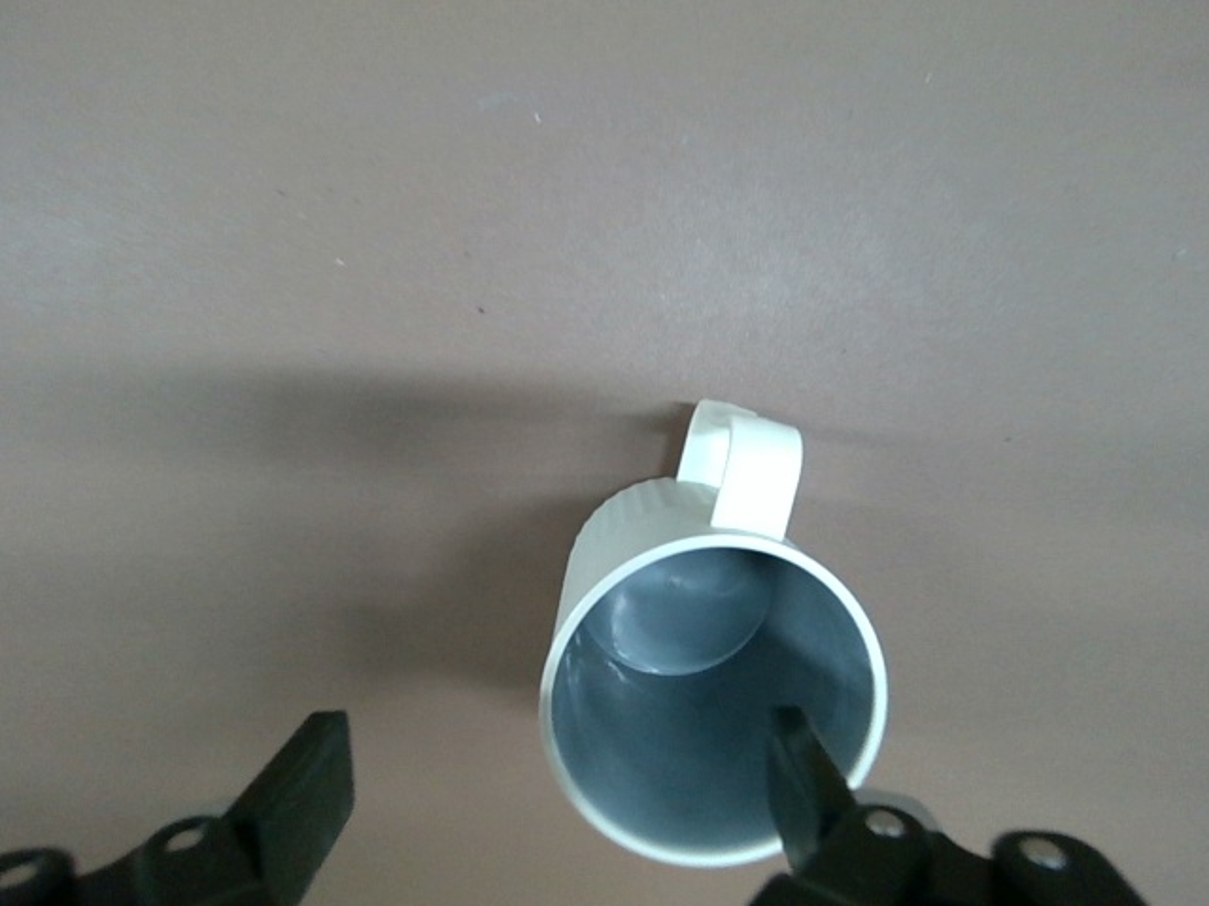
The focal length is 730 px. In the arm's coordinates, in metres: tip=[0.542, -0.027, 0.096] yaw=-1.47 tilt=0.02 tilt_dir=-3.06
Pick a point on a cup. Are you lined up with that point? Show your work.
Cup: at (699, 623)
Where the gripper would land: (561, 716)
Gap right in the picture ≈ 0.043 m
Gap up in the picture ≈ -0.011 m, after correcting for the viewing angle (in raw pixels, the point is above the landing spot)
Picture right, in the arm's axes = (cos(yaw), sin(yaw)) = (cos(-1.47), sin(-1.47)) = (0.101, -0.995)
Picture up, in the arm's axes = (-sin(yaw), cos(yaw)) = (0.995, 0.101)
Move = gap right × picture right + gap up × picture up = 0.043 × (0.101, -0.995) + (-0.011) × (0.995, 0.101) = (-0.007, -0.044) m
Goal = tip + move = (0.542, -0.027) + (-0.007, -0.044) = (0.535, -0.071) m
Distance to move = √((-0.007)² + (-0.044)²) = 0.045 m
Lined up (within 0.02 m)? 0.045 ≥ 0.02, so no
